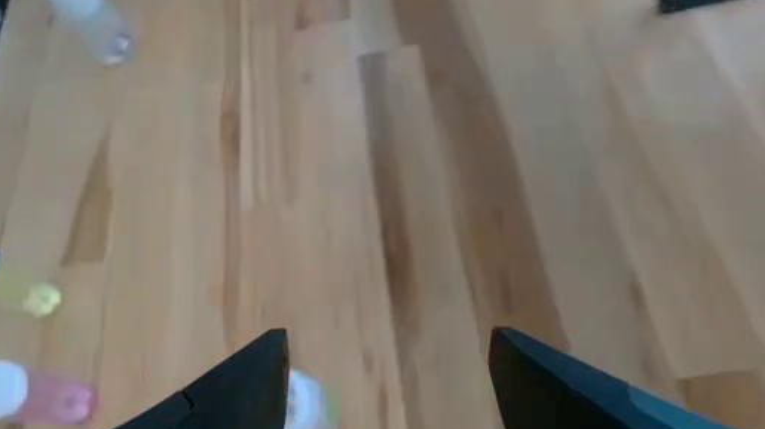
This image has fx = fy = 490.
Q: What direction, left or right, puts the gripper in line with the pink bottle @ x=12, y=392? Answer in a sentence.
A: For alignment with the pink bottle @ x=12, y=392, the direction of travel is left.
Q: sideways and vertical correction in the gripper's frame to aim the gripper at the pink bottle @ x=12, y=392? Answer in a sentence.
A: The alignment correction needed for the pink bottle @ x=12, y=392 in the tool frame is 16.8 cm to the left and 7.7 cm down.
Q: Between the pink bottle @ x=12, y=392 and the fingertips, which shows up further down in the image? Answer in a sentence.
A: In the image, the pink bottle @ x=12, y=392 appears further down.
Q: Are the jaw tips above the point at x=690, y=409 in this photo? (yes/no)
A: Yes.
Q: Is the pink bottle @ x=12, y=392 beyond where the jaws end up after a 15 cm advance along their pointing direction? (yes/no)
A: No
